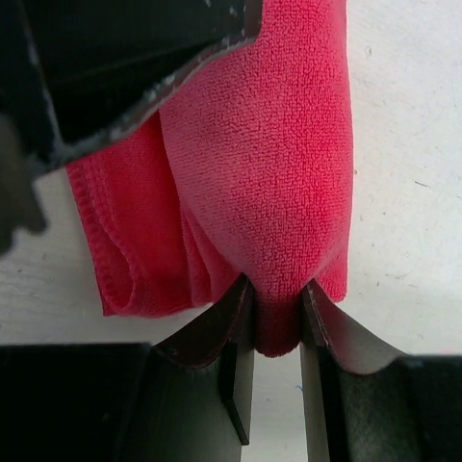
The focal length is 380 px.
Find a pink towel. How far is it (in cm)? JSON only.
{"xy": [231, 183], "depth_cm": 12.5}
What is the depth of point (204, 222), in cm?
13.6
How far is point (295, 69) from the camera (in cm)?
12.4
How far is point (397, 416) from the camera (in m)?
0.03
